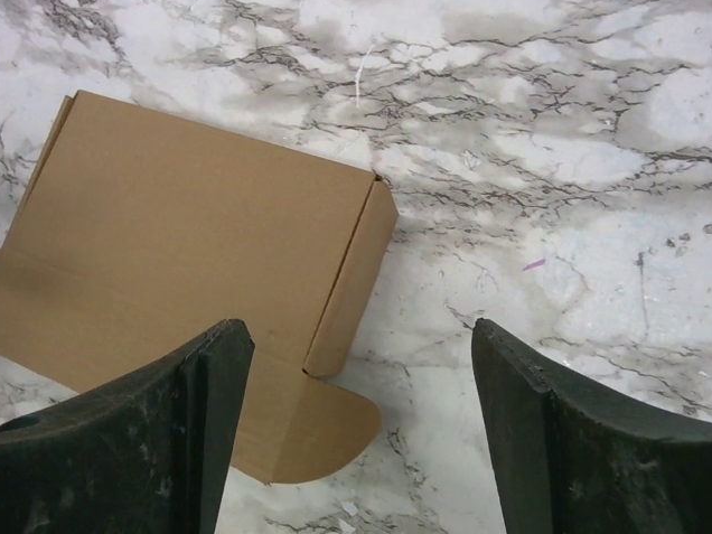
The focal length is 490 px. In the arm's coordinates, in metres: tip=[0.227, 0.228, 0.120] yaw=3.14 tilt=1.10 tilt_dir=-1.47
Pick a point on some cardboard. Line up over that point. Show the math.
Cardboard: pixel (186, 226)
Going straight down, the gripper lands at: (407, 347)
Error right in the image ≈ -0.096 m
Error up in the image ≈ 0.055 m
Image right, in the arm's axes = (cos(yaw), sin(yaw)) = (cos(3.14), sin(3.14)) = (-1.000, 0.002)
Image up, in the arm's axes = (-sin(yaw), cos(yaw)) = (-0.002, -1.000)
Move = error right * image right + error up * image up = -0.096 * (-1.000, 0.002) + 0.055 * (-0.002, -1.000) = (0.096, -0.055) m
New position = tip + move = (0.227, 0.228) + (0.096, -0.055) = (0.323, 0.173) m
Distance to move = sqrt(0.096^2 + (-0.055)^2) = 0.111 m
Already lined up (within 0.02 m)? 0.111 >= 0.02, so no
